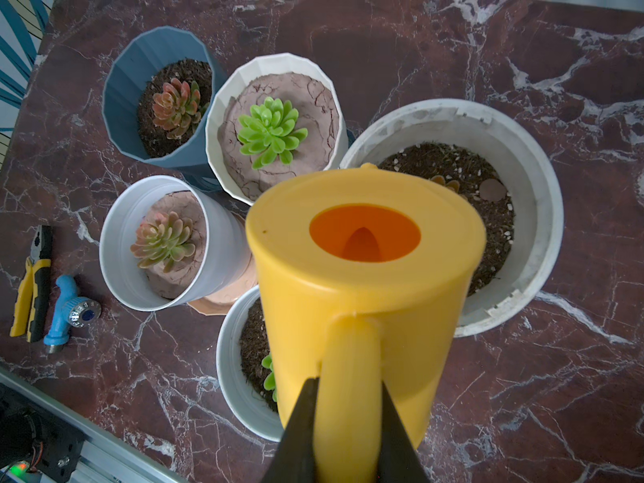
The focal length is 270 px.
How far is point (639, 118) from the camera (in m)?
0.30
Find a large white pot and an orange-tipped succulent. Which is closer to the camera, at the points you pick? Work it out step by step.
Large white pot: pixel (453, 121), depth: about 21.4 cm
Orange-tipped succulent: pixel (179, 113), depth: about 30.0 cm
Comparison: 21.4 < 30.0
Closer to the camera: large white pot
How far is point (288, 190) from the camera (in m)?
0.12
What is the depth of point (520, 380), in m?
0.31
